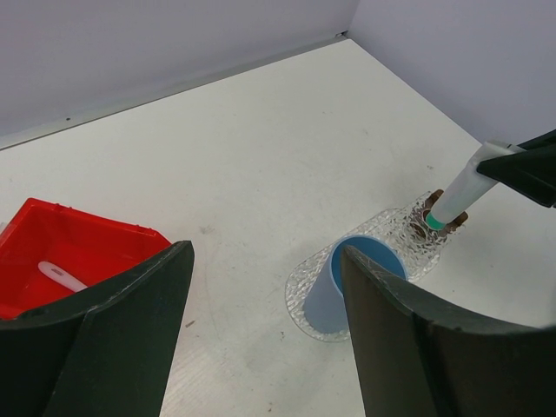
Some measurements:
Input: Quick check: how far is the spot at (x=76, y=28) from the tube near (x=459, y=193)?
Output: I'd say 55.0 centimeters.
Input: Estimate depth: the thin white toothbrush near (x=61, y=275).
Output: Its depth is about 38.2 centimeters.
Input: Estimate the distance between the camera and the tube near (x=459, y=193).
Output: 42.7 centimeters, roughly.
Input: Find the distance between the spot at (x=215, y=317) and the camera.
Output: Depth: 41.6 centimeters.
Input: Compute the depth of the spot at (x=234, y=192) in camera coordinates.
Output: Its depth is about 52.3 centimeters.
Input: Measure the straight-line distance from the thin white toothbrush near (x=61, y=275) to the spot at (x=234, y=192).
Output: Around 24.9 centimeters, point to point.
